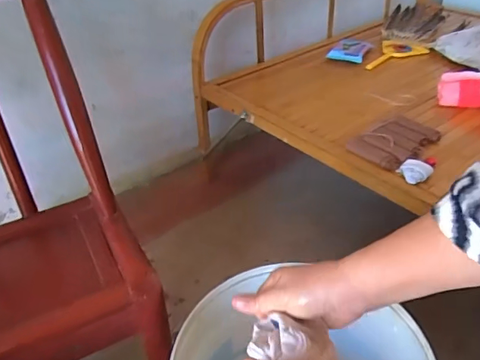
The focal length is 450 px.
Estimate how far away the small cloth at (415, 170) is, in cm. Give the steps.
Opposite edges: (397, 170), (433, 170)
Physical span ≈ 6.3 cm
Span in the image = 433 - 397 = 36 px
Depth = focal length * physical span / span in the image = 450 * 6.3 / 36 = 78.8 cm
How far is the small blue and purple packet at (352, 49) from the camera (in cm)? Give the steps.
Opposite edges: (326, 57), (372, 45)
Physical span ≈ 13.4 cm
Span in the image = sqrt((372 - 326)^2 + (57 - 45)^2) = 48 px
Depth = focal length * physical span / span in the image = 450 * 13.4 / 48 = 125.6 cm
